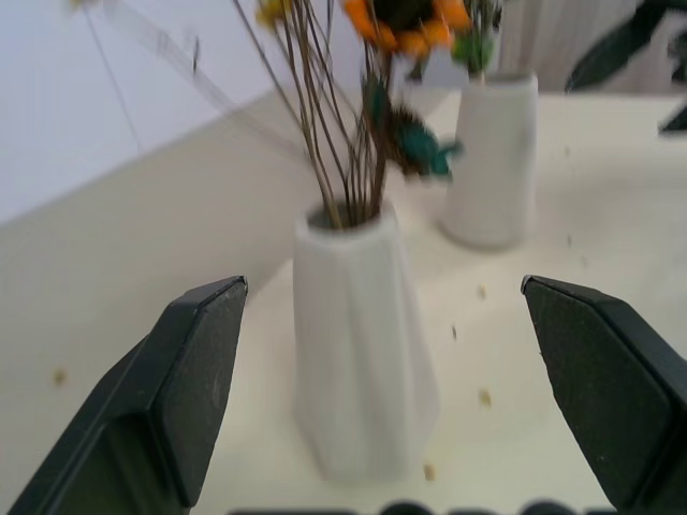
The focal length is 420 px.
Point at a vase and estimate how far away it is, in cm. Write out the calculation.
Pixel: (490, 197)
Endpoints: (487, 247), (492, 75)
Span in the image = sqrt((492 - 487)**2 + (247 - 75)**2) = 172 px
Physical span ~ 13.9 cm
Distance = focal length * physical span / span in the image = 420 * 13.9 / 172 = 33.9 cm
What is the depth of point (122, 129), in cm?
62.4
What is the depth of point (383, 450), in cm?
19.3
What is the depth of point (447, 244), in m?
0.40
